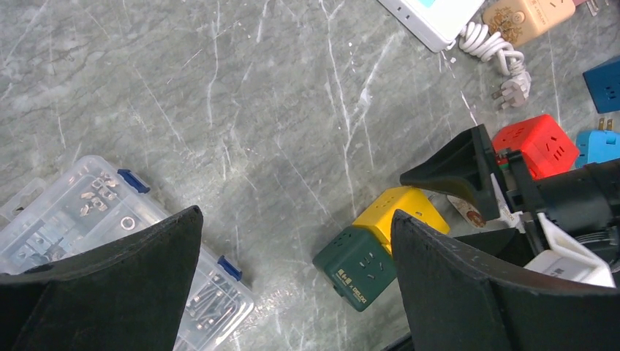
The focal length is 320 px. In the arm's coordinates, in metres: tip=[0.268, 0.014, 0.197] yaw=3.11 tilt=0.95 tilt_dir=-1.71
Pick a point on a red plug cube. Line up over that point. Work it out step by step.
Red plug cube: pixel (534, 135)
Spot straight below the gripper: (276, 203)
Error right in the image ≈ 0.258 m
Error up in the image ≈ 0.072 m
Image right, in the arm's axes = (cos(yaw), sin(yaw)) = (cos(3.11), sin(3.11)) = (-1.000, 0.032)
Image up, in the arm's axes = (-sin(yaw), cos(yaw)) = (-0.032, -1.000)
Move = error right × image right + error up × image up = 0.258 × (-1.000, 0.032) + 0.072 × (-0.032, -1.000) = (-0.260, -0.064) m
New position = tip + move = (0.268, 0.014) + (-0.260, -0.064) = (0.008, -0.050) m
Length of the move = √((-0.260)² + (-0.064)²) = 0.268 m
Already lined up (within 0.02 m)? 0.268 ≥ 0.02, so no
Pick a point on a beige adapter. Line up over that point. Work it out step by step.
Beige adapter: pixel (522, 18)
Spot straight below the gripper: (276, 203)
Error right in the image ≈ 0.252 m
Error up in the image ≈ 0.198 m
Image right, in the arm's axes = (cos(yaw), sin(yaw)) = (cos(3.11), sin(3.11)) = (-1.000, 0.032)
Image up, in the arm's axes = (-sin(yaw), cos(yaw)) = (-0.032, -1.000)
Move = error right × image right + error up × image up = 0.252 × (-1.000, 0.032) + 0.198 × (-0.032, -1.000) = (-0.258, -0.190) m
New position = tip + move = (0.268, 0.014) + (-0.258, -0.190) = (0.010, -0.176) m
Length of the move = √((-0.258)² + (-0.190)²) = 0.320 m
Already lined up (within 0.02 m)? 0.320 ≥ 0.02, so no
